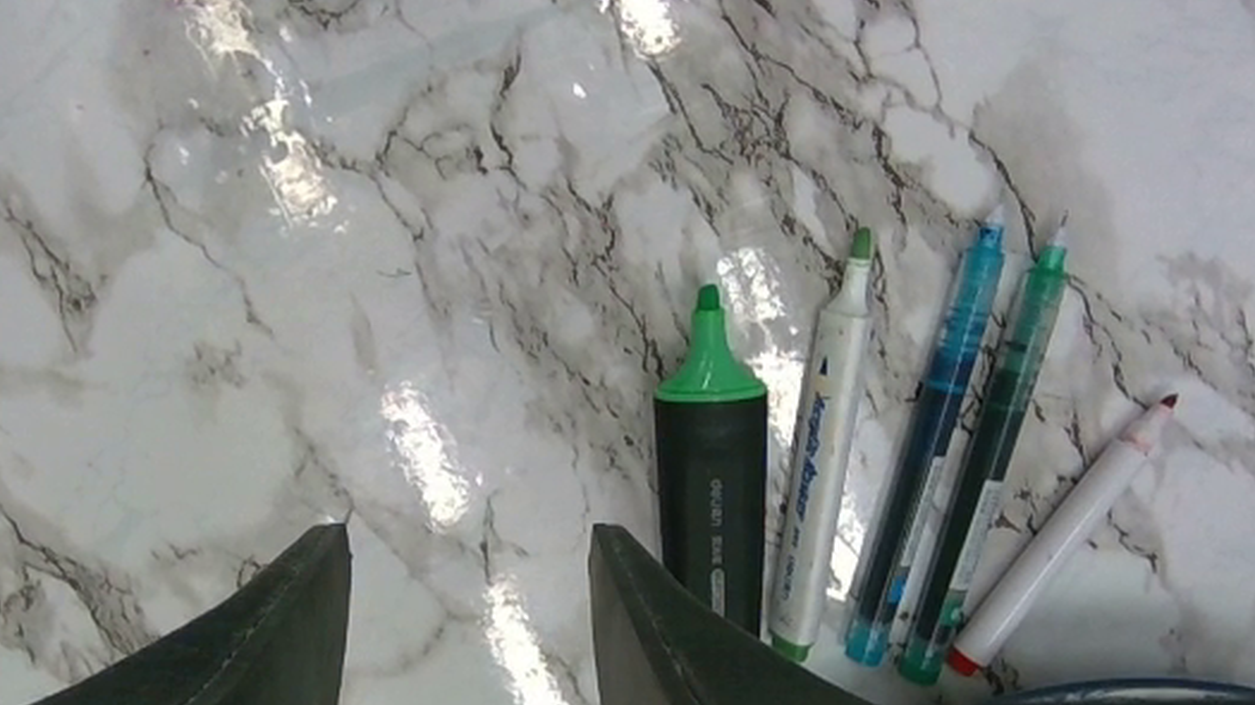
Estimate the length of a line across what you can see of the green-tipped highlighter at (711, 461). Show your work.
Actual size ≈ 2.6 cm
Endpoints: (658, 461), (766, 461)
Size in the image = 766 - 658 = 108 px
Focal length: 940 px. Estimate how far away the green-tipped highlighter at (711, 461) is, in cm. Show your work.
Depth = focal length * actual size / size in the image = 940 * 2.6 / 108 = 22.6 cm
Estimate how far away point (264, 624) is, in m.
0.10
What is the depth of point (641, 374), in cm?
24.0
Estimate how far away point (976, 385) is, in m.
0.23
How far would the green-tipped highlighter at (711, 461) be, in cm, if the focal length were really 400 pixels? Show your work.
Depth = focal length * actual size / size in the image = 400 * 2.6 / 108 = 9.6 cm
